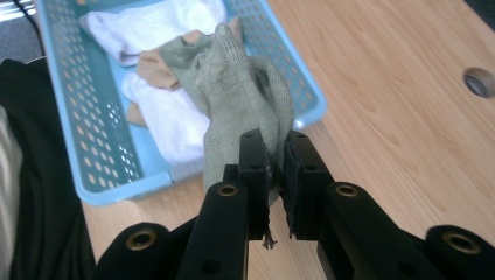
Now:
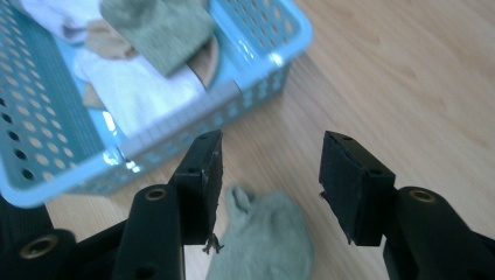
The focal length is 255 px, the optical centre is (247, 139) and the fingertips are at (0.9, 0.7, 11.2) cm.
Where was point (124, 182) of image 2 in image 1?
[154, 193]
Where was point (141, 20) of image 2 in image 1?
[191, 64]
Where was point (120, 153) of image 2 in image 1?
[170, 176]
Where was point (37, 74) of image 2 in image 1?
[93, 88]
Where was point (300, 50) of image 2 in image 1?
[317, 119]
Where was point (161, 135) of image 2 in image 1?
[203, 168]
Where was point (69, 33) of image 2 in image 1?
[124, 57]
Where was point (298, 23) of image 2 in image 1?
[317, 97]
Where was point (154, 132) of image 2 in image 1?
[199, 164]
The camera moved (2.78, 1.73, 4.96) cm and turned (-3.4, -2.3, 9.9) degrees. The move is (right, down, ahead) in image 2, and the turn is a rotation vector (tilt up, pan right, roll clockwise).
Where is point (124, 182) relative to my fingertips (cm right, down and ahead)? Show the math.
Match in image 1: (154, 193)
Lens distortion: small
With the camera's turn undone = (154, 193) rotated by (3.4, 2.3, -9.9) degrees = (176, 191)
Parallax in x = 176 - 124 = 52 px
Pixels from centre = 176 - 247 = -71 px
Depth = (focal length * move right - pixels from centre * move ahead) / parallax = (255 * 2.78 - (-71) * 4.96) / 52 = (708.9 - (-352.16)) / 52 = 1061.06 / 52 = 20.4 cm
Right of the camera = (x - centre x) * depth / focal length = (124 - 247) * 20.4 / 255 = -9.8 cm
Down from the camera = (y - centre y) * depth / focal length = (182 - 139) * 20.4 / 255 = 3.4 cm
Offset = (right, down, depth) - fingertips = (-9.8, 3.4, 20.4) - (0.9, 0.7, 11.2) = (-10.7, 2.7, 9.2) cm
Between the fingers? no
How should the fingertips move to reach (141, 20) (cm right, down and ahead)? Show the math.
Match in image 1: (191, 64)
Lens distortion: small
With the camera's turn undone = (191, 64) rotated by (3.4, 2.3, -9.9) degrees = (187, 58)
Parallax in x = 187 - 141 = 46 px
Pixels from centre = 187 - 247 = -60 px
Depth = (focal length * move right - pixels from centre * move ahead) / parallax = (255 * 2.78 - (-60) * 4.96) / 46 = (708.9 - (-297.6)) / 46 = 1006.5 / 46 = 21.9 cm
Right of the camera = (x - centre x) * depth / focal length = (141 - 247) * 21.9 / 255 = -9.1 cm
Down from the camera = (y - centre y) * depth / focal length = (20 - 139) * 21.9 / 255 = -10.2 cm
Offset = (right, down, depth) - fingertips = (-9.1, -10.2, 21.9) - (0.9, 0.7, 11.2) = (-10.0, -10.9, 10.7) cm
Between the fingers? no
